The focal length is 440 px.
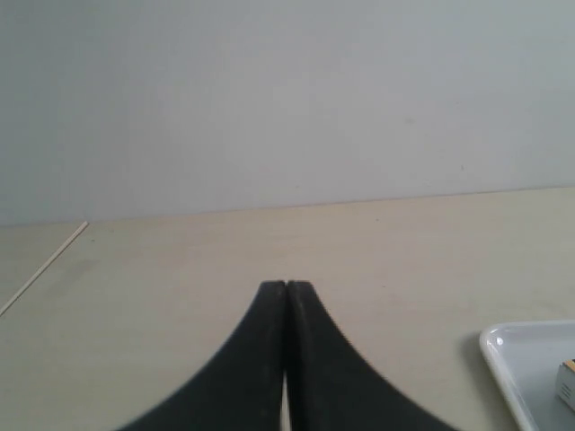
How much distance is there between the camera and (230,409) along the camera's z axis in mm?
63

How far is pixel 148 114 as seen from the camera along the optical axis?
24.74 inches

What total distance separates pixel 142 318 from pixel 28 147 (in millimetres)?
346

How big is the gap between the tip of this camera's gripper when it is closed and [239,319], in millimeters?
360

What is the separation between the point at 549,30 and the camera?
0.577m

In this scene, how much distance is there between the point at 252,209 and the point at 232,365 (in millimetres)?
629

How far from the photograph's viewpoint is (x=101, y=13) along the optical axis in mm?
567

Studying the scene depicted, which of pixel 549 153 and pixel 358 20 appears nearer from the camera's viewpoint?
pixel 358 20

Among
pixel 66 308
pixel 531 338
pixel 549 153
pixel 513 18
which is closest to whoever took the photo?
pixel 531 338

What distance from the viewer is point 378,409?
0.064 m

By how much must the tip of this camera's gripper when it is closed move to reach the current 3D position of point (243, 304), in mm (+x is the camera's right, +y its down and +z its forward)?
(-48, 88, 364)

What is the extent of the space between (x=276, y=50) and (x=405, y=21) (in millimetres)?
170

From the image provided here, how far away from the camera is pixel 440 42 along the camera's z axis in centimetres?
58.3

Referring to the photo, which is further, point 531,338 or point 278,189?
point 278,189

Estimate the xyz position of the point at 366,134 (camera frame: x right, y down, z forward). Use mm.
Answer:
(116, -89, 642)

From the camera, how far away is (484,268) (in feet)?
1.654

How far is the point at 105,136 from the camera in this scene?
0.644m

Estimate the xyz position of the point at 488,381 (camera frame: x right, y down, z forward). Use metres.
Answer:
(0.164, 0.150, 0.361)

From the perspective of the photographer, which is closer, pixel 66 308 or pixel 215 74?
pixel 66 308

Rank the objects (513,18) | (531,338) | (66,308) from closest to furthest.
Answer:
(531,338) → (66,308) → (513,18)

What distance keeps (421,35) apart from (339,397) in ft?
1.933

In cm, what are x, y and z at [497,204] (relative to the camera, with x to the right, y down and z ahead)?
(30.7, 1.3, 64.7)

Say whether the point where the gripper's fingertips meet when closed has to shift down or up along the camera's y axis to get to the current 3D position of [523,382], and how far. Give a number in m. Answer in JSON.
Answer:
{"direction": "down", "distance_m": 0.116}

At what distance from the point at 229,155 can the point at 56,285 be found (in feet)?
0.933

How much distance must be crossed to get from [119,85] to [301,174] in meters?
0.284

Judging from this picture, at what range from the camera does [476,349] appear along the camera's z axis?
1.294 ft

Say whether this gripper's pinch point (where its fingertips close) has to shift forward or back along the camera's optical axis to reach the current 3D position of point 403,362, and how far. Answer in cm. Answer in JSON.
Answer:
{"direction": "forward", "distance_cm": 26.9}
